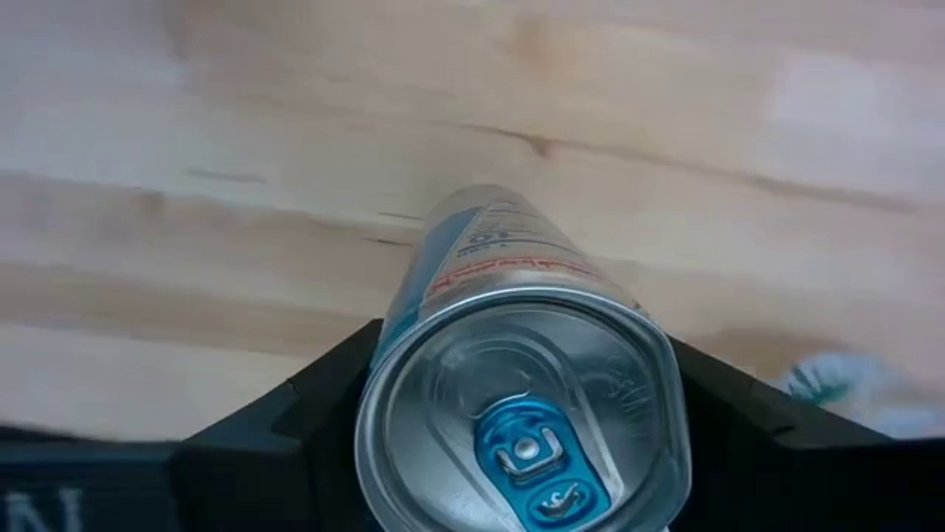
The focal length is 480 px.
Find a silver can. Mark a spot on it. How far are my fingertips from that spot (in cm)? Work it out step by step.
Where the fingertips would meet: at (517, 349), depth ~ 10.9 cm
Silver can: at (523, 435), depth ~ 7.1 cm
Forward = object depth - fingertip depth = 7.1 - 10.9 = -3.8 cm
Right of the fingertips ~ -0.3 cm
Down from the fingertips ~ 0.7 cm
Total distance = sqrt(forward**2 + right**2 + down**2) = sqrt((-3.8)**2 + (-0.3)**2 + 0.7**2) = 3.9 cm
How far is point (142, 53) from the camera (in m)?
0.201
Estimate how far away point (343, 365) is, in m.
0.082
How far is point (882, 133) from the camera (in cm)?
18.3
